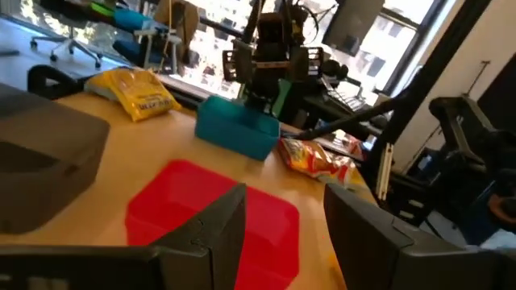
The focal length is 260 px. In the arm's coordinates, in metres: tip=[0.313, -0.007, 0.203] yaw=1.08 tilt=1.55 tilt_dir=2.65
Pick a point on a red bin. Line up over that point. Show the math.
Red bin: pixel (179, 196)
Where the gripper would land: below the picture
Offset right in the picture ≈ -0.061 m
Offset up in the picture ≈ 0.212 m
Picture right, in the arm's axes = (cos(yaw), sin(yaw)) = (cos(1.08), sin(1.08)) = (0.471, 0.882)
Picture up, in the arm's axes = (-sin(yaw), cos(yaw)) = (-0.882, 0.471)
Move = offset right × picture right + offset up × picture up = -0.061 × (0.471, 0.882) + 0.212 × (-0.882, 0.471) = (-0.216, 0.046) m
Target = tip + move = (0.313, -0.007) + (-0.216, 0.046) = (0.097, 0.039) m
Distance to move = √((-0.216)² + 0.046²) = 0.221 m
Lined up before the move (within 0.02 m)? 0.221 ≥ 0.02, so no
